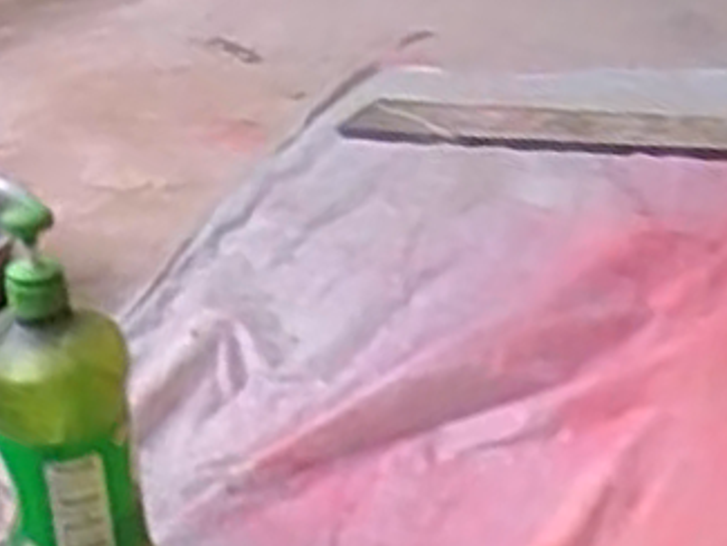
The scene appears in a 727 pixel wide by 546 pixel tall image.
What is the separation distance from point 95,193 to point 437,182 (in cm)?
39.7

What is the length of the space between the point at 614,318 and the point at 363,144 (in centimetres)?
59.3

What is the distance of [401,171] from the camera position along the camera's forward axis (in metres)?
1.697

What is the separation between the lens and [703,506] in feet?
3.130

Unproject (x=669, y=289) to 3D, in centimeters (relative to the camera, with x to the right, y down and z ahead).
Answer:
(26.6, 1.5, 131.5)

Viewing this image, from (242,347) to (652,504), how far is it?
1.320 feet

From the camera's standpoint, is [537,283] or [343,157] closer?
[537,283]

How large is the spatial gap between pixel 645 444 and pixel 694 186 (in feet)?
2.149

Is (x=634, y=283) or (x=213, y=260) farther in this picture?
(x=213, y=260)

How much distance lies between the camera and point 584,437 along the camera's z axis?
3.596 feet

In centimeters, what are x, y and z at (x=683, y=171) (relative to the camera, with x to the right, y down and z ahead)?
(35.9, -11.5, 170.6)

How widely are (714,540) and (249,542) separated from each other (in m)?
0.300

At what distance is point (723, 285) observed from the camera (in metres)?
1.274

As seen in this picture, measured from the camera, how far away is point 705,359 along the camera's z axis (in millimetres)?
1158

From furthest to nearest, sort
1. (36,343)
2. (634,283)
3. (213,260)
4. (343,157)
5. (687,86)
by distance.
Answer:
(687,86) → (343,157) → (213,260) → (634,283) → (36,343)

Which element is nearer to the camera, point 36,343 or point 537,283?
point 36,343

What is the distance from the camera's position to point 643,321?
125.8cm

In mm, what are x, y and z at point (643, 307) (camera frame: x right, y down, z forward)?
(237, 29, 1283)

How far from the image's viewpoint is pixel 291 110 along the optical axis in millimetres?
2025

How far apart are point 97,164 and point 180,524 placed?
81.6 centimetres

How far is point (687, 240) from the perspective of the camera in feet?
4.710

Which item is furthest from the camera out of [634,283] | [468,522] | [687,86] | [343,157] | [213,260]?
[687,86]

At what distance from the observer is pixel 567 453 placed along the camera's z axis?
1084mm
